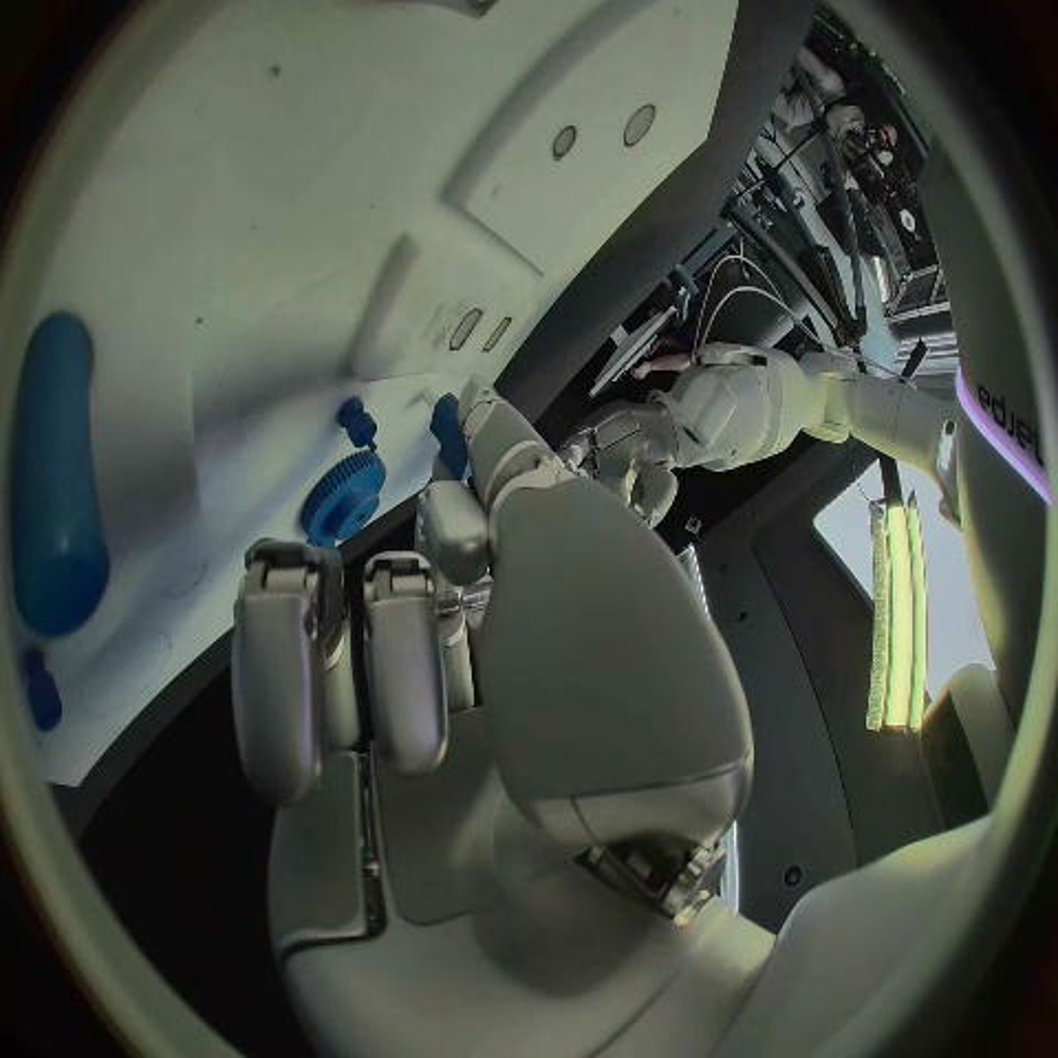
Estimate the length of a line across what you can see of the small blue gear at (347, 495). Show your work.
Actual size ≈ 5.6 cm
Edges: (309, 534), (381, 463)
Size in the image = √((381 − 309)² + (534 − 463)²) = 101 px
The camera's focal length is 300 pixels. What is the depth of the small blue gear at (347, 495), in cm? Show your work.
Depth = focal length × actual size / size in the image = 300 × 5.6 / 101 = 16.6 cm
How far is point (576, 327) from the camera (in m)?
0.330
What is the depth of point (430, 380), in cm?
16.9
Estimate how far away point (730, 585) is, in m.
2.059
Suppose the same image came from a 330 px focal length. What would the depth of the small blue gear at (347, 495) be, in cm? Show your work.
Depth = focal length × actual size / size in the image = 330 × 5.6 / 101 = 18.3 cm
